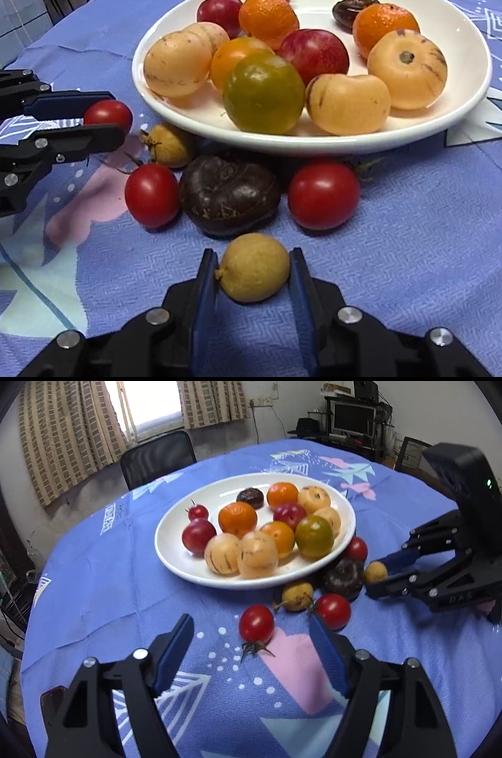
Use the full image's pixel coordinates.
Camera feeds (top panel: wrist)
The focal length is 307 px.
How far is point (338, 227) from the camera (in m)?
0.14
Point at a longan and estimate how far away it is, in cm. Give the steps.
Position in the image: (253, 266)
Edges: (226, 294), (279, 242)
Span in the image = √((279 - 226)² + (294 - 242)²) = 74 px
Physical span ≈ 2.8 cm
Depth = focal length × physical span / span in the image = 307 × 2.8 / 74 = 11.6 cm
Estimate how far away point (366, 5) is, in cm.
20.1
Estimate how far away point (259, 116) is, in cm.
13.3
